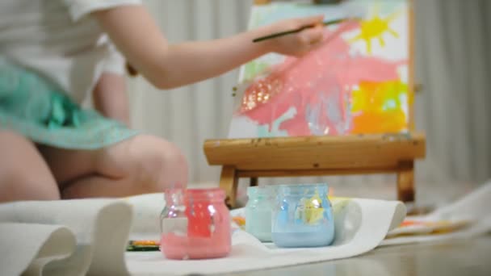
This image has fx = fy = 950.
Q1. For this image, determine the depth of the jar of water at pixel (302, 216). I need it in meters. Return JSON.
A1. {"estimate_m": 1.161}

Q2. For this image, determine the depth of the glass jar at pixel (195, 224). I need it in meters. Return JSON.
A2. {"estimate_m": 1.089}

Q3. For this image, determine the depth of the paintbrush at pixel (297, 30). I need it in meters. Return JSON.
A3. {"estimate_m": 1.434}

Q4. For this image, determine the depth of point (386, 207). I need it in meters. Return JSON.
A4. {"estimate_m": 1.175}

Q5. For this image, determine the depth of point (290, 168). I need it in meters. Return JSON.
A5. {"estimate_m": 1.484}

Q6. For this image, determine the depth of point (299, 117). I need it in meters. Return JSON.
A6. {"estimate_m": 1.480}

